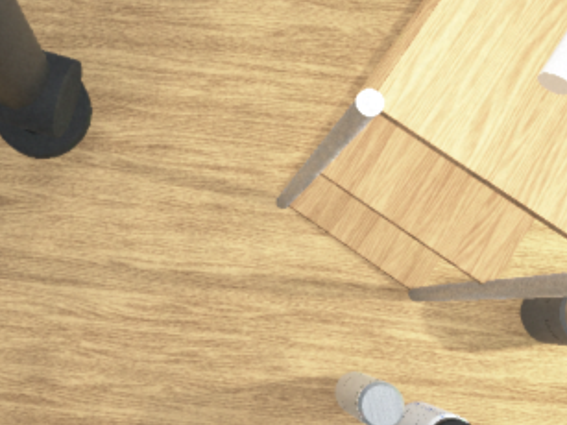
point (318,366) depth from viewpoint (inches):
37.6
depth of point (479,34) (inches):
20.7
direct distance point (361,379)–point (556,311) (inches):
9.8
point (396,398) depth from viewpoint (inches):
32.6
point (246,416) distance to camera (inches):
36.7
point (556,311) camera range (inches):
35.4
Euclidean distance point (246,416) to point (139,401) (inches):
5.5
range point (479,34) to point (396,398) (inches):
17.8
